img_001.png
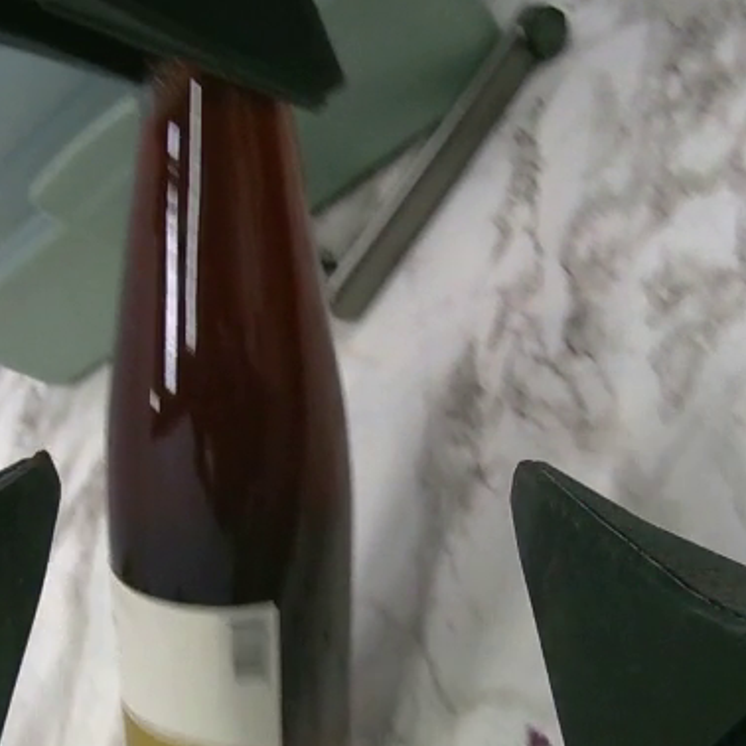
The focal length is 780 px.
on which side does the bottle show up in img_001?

Left.

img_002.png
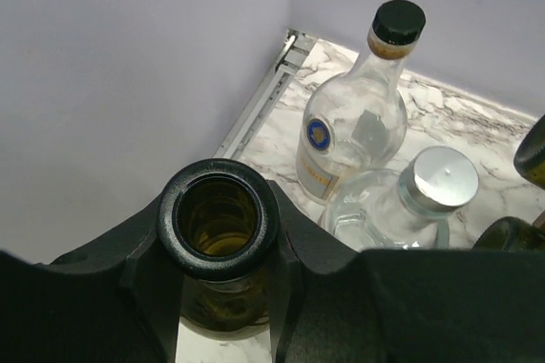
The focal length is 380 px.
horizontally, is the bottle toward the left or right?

Right.

